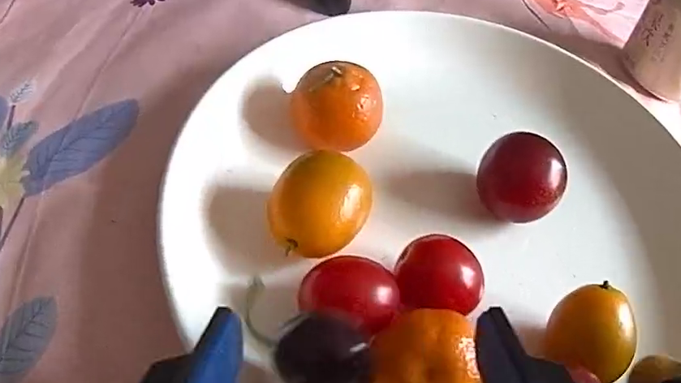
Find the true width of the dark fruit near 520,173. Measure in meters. 0.039
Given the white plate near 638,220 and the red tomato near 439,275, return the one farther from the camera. white plate
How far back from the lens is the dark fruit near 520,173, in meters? 0.192
